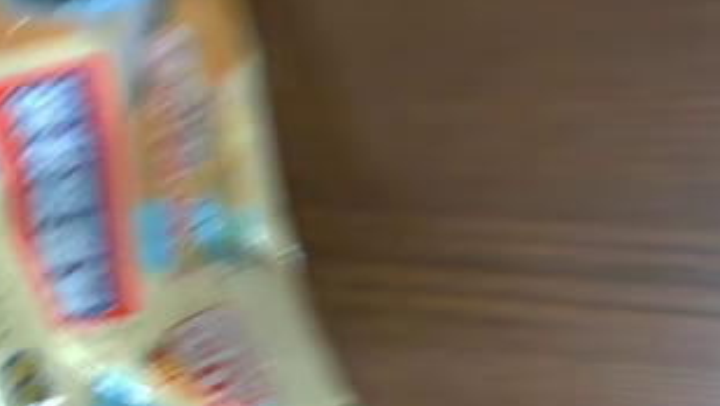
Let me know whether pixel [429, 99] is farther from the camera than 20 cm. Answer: yes
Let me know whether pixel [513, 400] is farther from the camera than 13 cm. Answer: yes
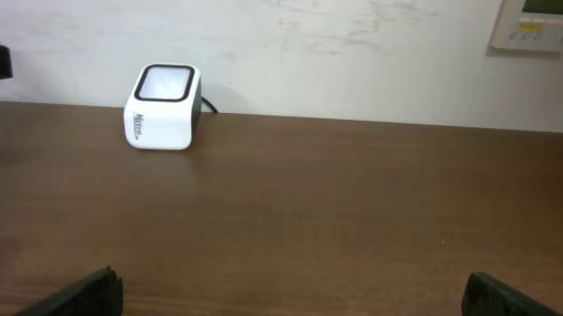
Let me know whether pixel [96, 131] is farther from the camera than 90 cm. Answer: no
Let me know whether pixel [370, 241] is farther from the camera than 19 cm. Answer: yes
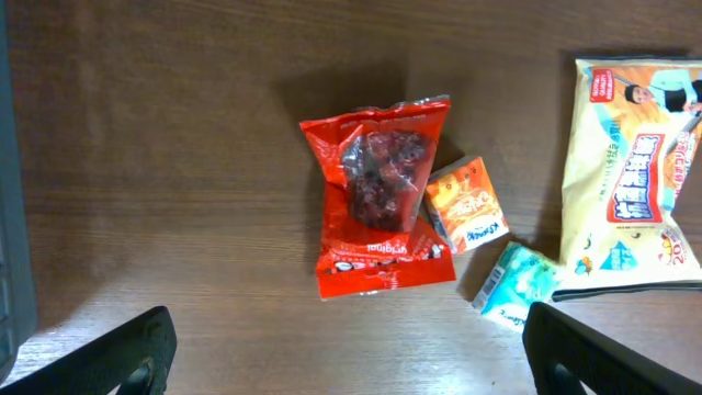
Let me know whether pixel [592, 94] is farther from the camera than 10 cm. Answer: yes
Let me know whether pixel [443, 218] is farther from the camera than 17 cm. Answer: yes
